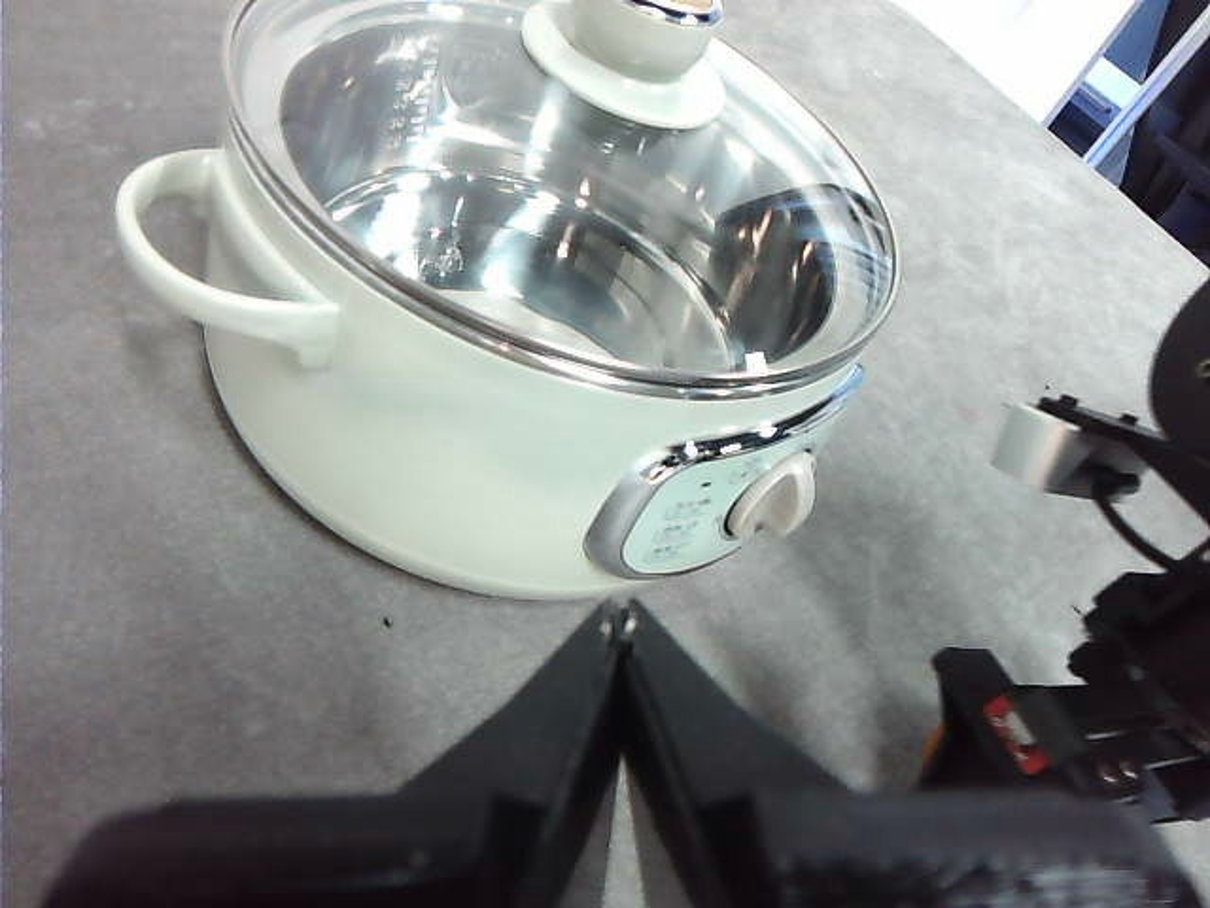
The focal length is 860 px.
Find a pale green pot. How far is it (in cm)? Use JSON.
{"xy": [437, 419], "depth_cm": 24.7}
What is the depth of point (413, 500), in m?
0.273
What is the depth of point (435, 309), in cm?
22.9
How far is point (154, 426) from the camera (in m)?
0.335
